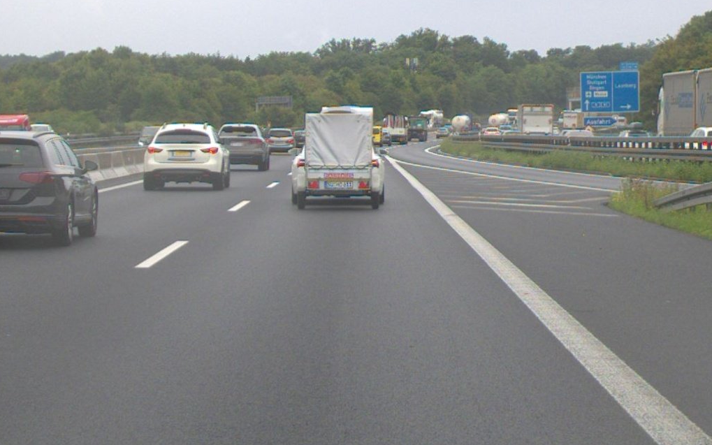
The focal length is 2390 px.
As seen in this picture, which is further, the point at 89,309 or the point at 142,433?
the point at 89,309

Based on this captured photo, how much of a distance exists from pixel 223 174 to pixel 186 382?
42.7 metres

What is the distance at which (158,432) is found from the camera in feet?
39.5

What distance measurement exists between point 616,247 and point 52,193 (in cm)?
710

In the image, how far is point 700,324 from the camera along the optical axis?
18698 mm

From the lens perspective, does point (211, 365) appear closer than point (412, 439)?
No

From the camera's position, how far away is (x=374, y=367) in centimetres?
1515

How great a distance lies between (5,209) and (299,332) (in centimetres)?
1149

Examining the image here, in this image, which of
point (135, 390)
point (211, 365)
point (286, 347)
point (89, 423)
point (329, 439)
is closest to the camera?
point (329, 439)

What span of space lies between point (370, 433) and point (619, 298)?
948 cm

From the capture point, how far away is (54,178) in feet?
94.7

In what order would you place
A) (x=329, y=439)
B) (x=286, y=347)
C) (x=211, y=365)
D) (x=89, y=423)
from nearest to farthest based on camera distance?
(x=329, y=439), (x=89, y=423), (x=211, y=365), (x=286, y=347)

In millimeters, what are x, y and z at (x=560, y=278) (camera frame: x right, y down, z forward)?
(2071, 564, 24246)

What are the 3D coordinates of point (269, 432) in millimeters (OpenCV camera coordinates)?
(-431, 1044, 12003)

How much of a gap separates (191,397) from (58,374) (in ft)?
5.43

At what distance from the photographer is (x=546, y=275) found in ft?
81.5

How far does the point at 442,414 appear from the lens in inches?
506

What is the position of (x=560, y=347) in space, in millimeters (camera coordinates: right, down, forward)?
(1430, 867, 16726)

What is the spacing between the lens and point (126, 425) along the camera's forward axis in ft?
40.8

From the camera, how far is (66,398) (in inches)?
530

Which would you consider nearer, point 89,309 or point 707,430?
point 707,430

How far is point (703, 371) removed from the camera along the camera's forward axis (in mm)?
15191

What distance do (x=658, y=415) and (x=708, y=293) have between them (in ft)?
30.2
